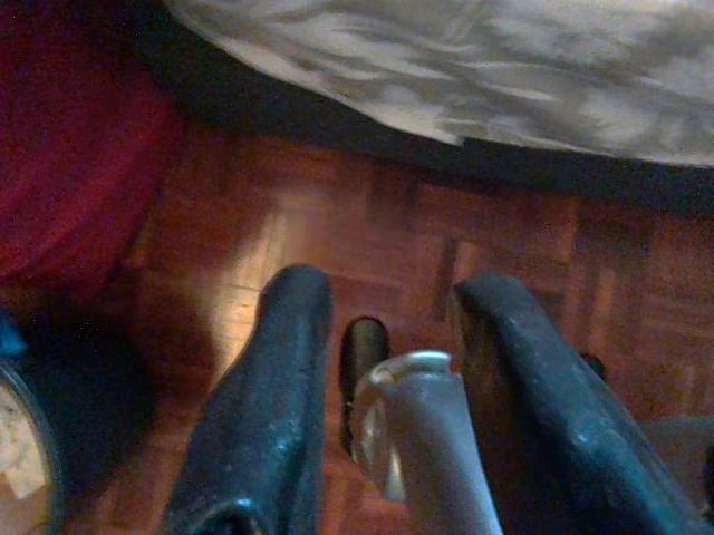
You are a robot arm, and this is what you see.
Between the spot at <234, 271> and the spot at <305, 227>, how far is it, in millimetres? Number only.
118
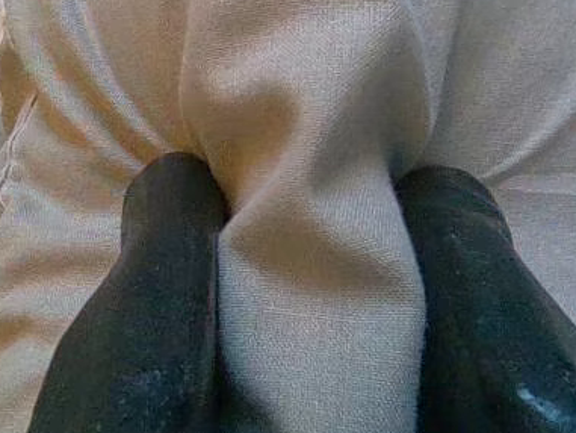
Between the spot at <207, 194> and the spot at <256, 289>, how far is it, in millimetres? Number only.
17
